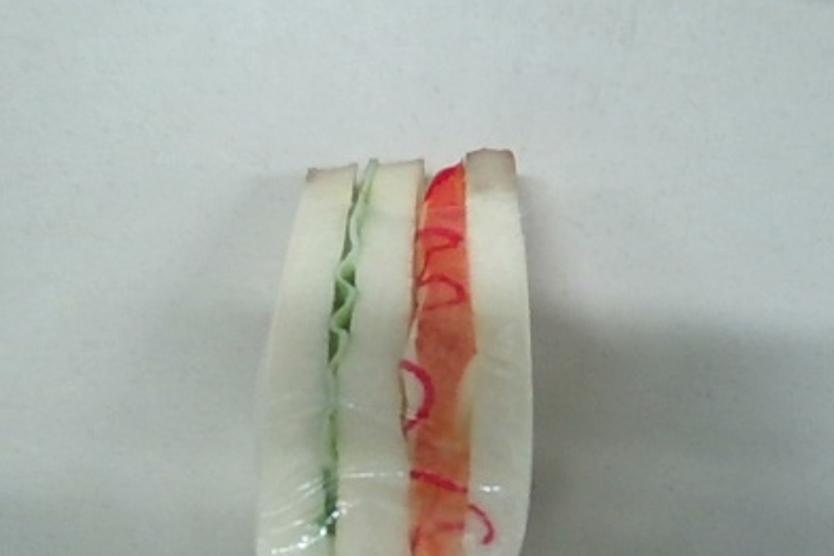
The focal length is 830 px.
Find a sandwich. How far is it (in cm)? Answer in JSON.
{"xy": [397, 431], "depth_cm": 13.1}
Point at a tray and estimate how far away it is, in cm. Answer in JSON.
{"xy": [20, 302], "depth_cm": 21.2}
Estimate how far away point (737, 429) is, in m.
0.217
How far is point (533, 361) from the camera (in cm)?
21.3
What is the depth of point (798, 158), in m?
0.198
